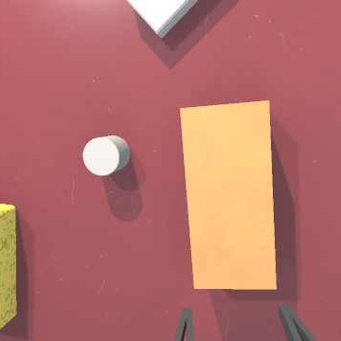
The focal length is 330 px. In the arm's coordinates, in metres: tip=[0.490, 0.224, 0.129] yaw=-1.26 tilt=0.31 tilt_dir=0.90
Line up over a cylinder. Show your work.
Cylinder: at (106, 154)
Going straight down, the gripper lands at: (234, 251)
Gap right in the picture ≈ -0.088 m
Gap up in the picture ≈ 0.059 m
Picture right, in the arm's axes = (cos(yaw), sin(yaw)) = (cos(-1.26), sin(-1.26)) = (0.306, -0.952)
Picture up, in the arm's axes = (-sin(yaw), cos(yaw)) = (0.952, 0.306)
Move = gap right × picture right + gap up × picture up = -0.088 × (0.306, -0.952) + 0.059 × (0.952, 0.306) = (0.029, 0.102) m
New position = tip + move = (0.490, 0.224) + (0.029, 0.102) = (0.519, 0.326) m
Length of the move = √(0.029² + 0.102²) = 0.106 m
Lined up before moving (within 0.02 m)? 0.106 ≥ 0.02, so no
